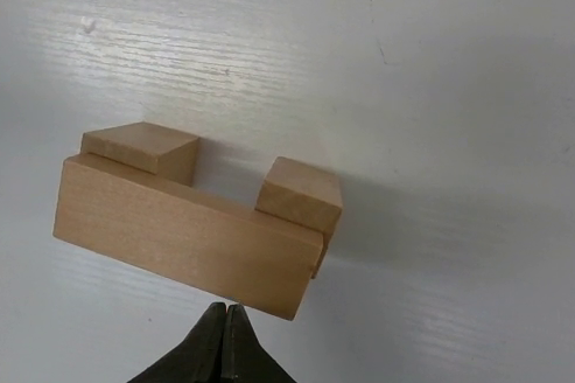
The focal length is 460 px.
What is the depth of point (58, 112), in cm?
18.5
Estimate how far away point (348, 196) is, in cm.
17.8
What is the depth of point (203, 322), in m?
0.123
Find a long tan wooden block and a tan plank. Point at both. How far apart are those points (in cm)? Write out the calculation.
Long tan wooden block: pixel (230, 250), depth ≈ 12.8 cm
Tan plank: pixel (300, 194), depth ≈ 13.1 cm
Offset in the image plane ≈ 2.6 cm
Depth offset = 13.1 - 12.8 = 0.3 cm
Straight-line distance = √(offset in the image plane² + depth offset²) = √(2.6² + 0.3²) = 2.6 cm
